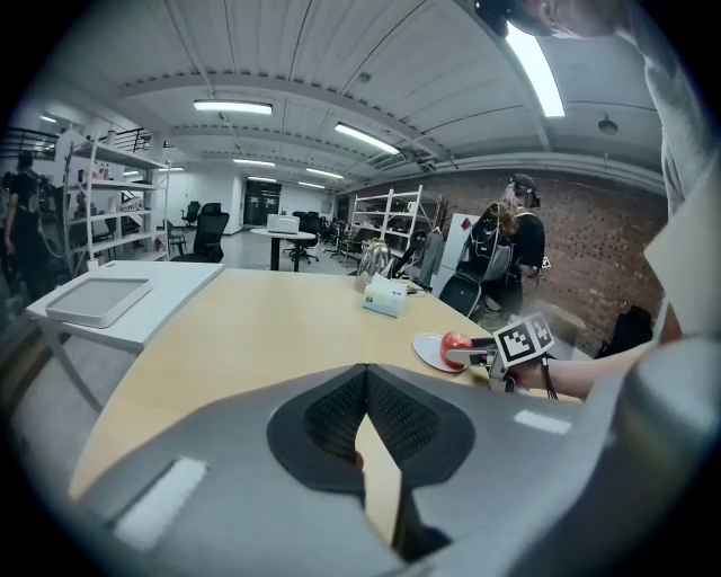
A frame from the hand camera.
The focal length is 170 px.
<question>I want to know how far the apple @ column 455, row 342 is from the camera.</question>
<answer>Approx. 1.1 ft</answer>
<question>Pixel column 367, row 189 closer than 7 ft to the lens?</question>
<answer>No</answer>
<question>Which is nearer to the camera, would you say: pixel column 340, row 127 or pixel column 408, row 211?</question>
<answer>Pixel column 340, row 127</answer>
<question>Work out which of pixel column 242, row 194 and pixel column 311, row 231 is closer to the camera.</question>
<answer>Pixel column 311, row 231</answer>
<question>Estimate the distance between the camera and pixel column 260, row 150.</question>
<answer>Approx. 11.5 ft</answer>
<question>Please give distance of the apple @ column 455, row 342 from pixel column 408, row 211.</question>
<answer>Approx. 11.5 ft</answer>
<question>How far away from the viewer does pixel column 391, row 197 sit?</question>
<answer>Approx. 11.7 ft</answer>
<question>Can you estimate how far pixel column 242, row 194 is from pixel column 391, row 197?</question>
<answer>Approx. 18.1 ft</answer>
